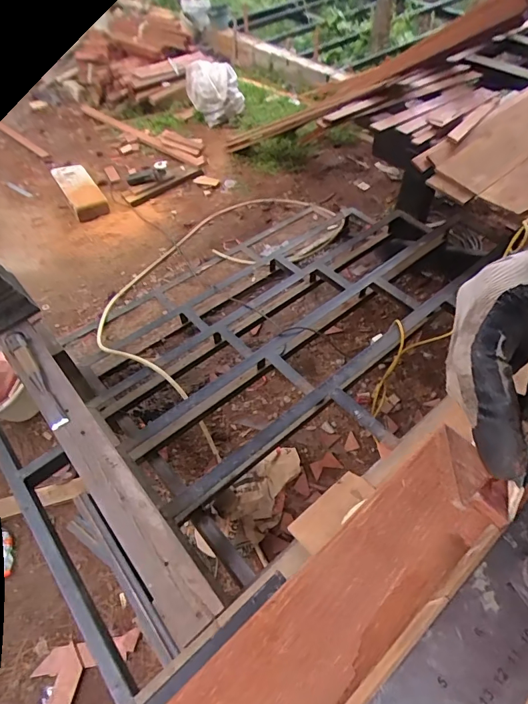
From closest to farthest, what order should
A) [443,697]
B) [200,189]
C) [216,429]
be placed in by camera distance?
1. [443,697]
2. [216,429]
3. [200,189]

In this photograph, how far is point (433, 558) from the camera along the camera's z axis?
0.246 m

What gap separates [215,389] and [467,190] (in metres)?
1.087

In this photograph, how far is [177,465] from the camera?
161.2 cm

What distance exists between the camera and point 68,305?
208.0 cm

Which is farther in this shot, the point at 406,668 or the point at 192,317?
the point at 192,317

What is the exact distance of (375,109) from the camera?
186.9 cm

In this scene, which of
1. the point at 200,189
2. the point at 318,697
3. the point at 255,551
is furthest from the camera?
the point at 200,189

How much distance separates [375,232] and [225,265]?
0.766 m

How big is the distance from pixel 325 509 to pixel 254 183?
233.3cm

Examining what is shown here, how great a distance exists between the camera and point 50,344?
1335 mm

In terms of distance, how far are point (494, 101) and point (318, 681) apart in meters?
2.331

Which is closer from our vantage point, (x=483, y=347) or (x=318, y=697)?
(x=483, y=347)

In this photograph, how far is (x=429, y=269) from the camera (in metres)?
2.204

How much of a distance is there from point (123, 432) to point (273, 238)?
130.3 cm

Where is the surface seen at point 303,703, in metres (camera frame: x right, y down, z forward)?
(0.020, 0.175, 0.209)

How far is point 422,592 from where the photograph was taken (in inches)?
9.28

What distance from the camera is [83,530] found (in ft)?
4.730

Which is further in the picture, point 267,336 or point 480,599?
point 267,336

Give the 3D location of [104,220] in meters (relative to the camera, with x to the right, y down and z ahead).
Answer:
(-0.963, -0.794, 2.533)

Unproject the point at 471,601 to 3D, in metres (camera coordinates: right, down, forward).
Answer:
(0.091, 0.109, 0.184)

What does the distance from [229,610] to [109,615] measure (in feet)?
2.606

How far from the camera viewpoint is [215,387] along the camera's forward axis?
1343 millimetres
